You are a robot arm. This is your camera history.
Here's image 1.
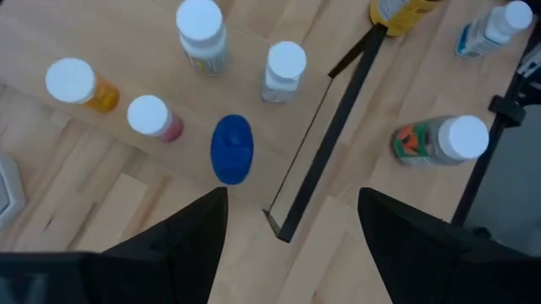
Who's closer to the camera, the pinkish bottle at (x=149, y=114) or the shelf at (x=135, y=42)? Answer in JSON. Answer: {"result": "pinkish bottle"}
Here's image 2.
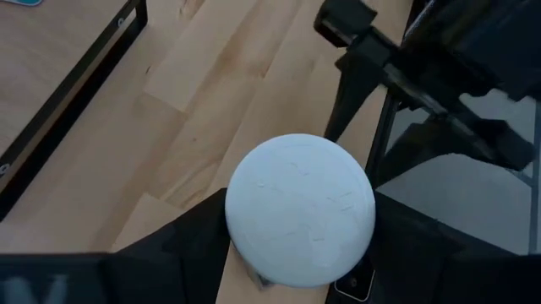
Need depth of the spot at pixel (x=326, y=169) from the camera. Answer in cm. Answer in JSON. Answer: {"result_cm": 9}
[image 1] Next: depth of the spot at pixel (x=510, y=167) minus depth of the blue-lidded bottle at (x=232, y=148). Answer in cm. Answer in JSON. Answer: {"result_cm": 110}
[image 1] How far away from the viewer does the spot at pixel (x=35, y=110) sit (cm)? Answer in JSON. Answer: {"result_cm": 37}
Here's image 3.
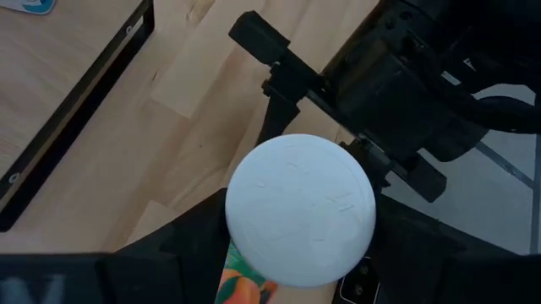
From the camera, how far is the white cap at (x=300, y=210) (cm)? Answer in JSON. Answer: {"result_cm": 9}
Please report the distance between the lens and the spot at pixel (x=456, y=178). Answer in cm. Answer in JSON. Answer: {"result_cm": 158}
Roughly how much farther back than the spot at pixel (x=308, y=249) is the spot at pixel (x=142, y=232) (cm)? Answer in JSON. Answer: {"result_cm": 14}
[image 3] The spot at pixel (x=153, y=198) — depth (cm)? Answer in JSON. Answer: {"result_cm": 23}
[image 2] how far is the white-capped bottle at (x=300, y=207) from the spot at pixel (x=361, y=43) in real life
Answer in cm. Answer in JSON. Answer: {"result_cm": 14}
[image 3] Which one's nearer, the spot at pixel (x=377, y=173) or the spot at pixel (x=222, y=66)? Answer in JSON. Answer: {"result": "spot at pixel (x=377, y=173)"}
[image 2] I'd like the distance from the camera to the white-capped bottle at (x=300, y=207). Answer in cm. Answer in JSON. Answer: {"result_cm": 9}
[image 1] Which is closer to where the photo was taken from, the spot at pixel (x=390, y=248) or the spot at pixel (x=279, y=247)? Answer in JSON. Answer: {"result": "spot at pixel (x=390, y=248)"}
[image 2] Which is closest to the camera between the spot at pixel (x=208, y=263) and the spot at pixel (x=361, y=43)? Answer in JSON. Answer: {"result": "spot at pixel (x=208, y=263)"}
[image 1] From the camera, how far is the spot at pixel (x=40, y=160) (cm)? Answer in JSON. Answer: {"result_cm": 36}
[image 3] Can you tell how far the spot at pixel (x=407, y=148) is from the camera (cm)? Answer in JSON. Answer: {"result_cm": 13}
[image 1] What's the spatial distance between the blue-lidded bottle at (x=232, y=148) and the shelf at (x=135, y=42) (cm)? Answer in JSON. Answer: {"result_cm": 21}
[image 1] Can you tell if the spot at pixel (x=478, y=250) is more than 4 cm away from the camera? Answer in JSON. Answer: {"result": true}
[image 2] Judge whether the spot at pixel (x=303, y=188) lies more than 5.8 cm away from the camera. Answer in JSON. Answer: {"result": true}
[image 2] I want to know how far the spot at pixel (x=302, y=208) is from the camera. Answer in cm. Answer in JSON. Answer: {"result_cm": 9}
